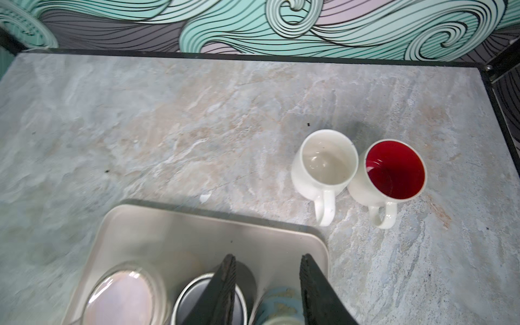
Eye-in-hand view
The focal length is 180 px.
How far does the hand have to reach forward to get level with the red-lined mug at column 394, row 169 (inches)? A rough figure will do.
8 inches
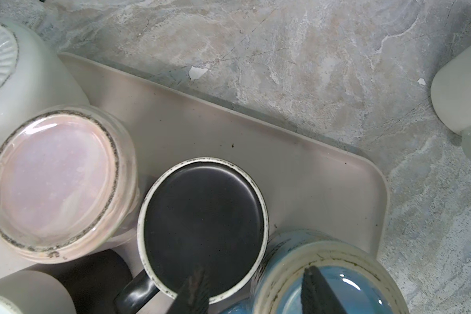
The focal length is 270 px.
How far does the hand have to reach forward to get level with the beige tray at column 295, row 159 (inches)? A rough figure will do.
7 inches
